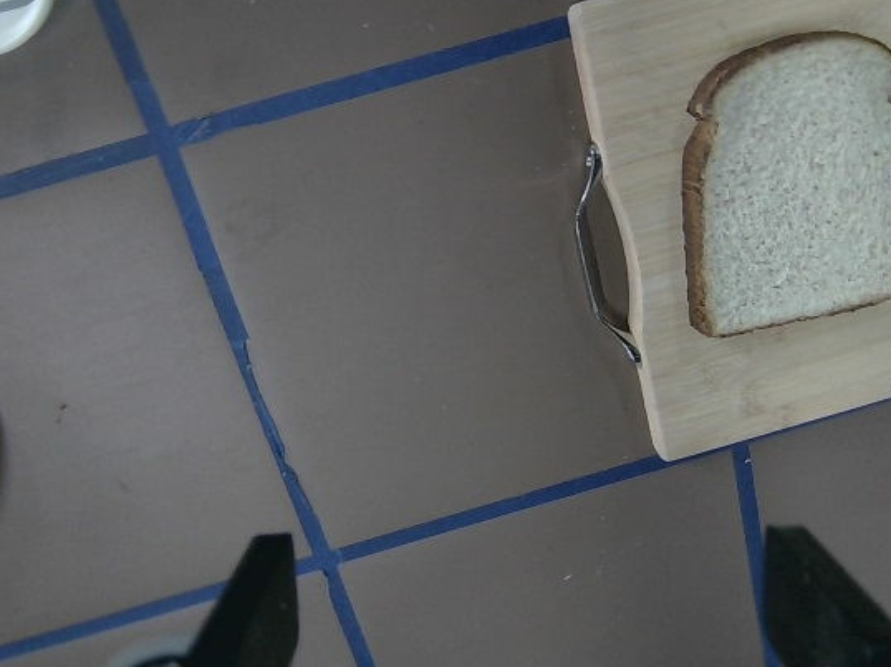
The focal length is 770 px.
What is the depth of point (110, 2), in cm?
32.1
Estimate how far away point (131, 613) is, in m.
0.419
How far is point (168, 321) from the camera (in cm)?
36.8
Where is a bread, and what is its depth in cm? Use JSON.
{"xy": [800, 144], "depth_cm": 34.6}
